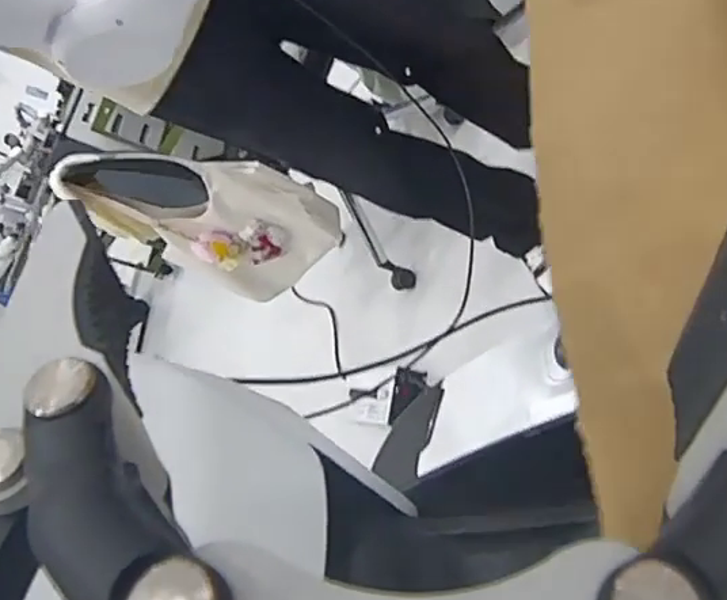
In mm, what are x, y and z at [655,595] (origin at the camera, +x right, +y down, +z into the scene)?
(25, 25, 60)

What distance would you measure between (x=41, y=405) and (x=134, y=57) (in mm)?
514

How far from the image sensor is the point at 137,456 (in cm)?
8.6

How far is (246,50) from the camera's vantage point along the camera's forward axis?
893 mm

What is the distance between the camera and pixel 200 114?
929mm

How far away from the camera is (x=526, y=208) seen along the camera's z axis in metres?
1.059

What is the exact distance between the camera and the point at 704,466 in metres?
0.074

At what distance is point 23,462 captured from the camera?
0.277 ft

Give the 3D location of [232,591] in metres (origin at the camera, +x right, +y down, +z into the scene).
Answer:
(-0.012, 0.026, 0.069)

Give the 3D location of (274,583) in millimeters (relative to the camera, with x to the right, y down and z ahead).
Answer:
(-8, 26, 70)

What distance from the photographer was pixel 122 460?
0.082 metres

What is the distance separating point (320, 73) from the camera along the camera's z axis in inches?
40.26

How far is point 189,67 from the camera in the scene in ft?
2.823
